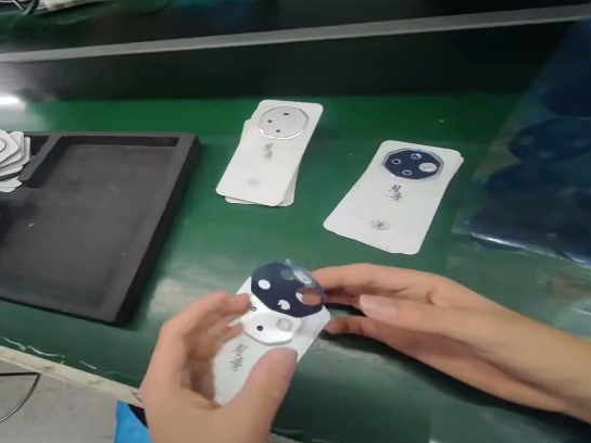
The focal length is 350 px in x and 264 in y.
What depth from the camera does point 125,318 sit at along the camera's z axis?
0.308m

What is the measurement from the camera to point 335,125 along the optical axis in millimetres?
470

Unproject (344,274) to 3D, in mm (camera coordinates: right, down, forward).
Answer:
(28, 44, 247)

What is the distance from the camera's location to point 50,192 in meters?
0.386

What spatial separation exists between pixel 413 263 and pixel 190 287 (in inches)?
8.03

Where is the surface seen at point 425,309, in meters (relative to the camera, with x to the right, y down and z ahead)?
(0.065, 0.062, 0.225)

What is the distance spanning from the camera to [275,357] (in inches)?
7.96

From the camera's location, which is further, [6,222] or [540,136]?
[6,222]

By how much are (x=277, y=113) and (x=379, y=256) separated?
0.231 m

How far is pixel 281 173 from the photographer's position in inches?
15.18

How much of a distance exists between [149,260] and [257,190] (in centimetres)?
15.3

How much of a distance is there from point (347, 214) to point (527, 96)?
176 millimetres

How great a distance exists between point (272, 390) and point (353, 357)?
0.126 m

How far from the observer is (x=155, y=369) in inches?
7.73

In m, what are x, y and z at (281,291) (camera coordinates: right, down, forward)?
(-0.011, 0.061, 0.245)

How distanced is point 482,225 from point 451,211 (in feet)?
0.090

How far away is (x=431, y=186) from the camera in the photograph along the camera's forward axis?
40.3 cm

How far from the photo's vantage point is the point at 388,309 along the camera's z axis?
0.216 meters

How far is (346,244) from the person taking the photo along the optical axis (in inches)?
14.44
